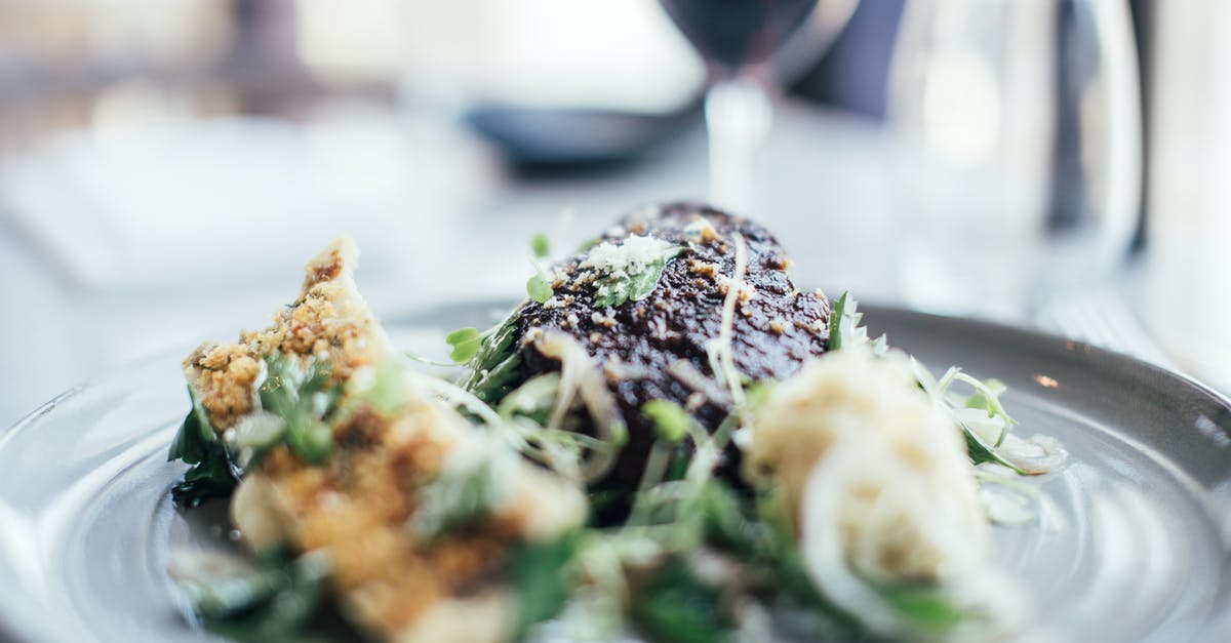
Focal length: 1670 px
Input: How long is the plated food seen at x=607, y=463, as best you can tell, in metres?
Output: Based on the photo, the length of the plated food seen at x=607, y=463 is estimated at 0.18 m.
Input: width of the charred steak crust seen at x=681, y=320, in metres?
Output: Measured across, the charred steak crust seen at x=681, y=320 comes to 0.07 m.
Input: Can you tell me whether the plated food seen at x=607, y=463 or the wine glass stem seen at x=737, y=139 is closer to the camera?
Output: Comparing the plated food seen at x=607, y=463 and the wine glass stem seen at x=737, y=139, the smaller distance from the camera belongs to the plated food.
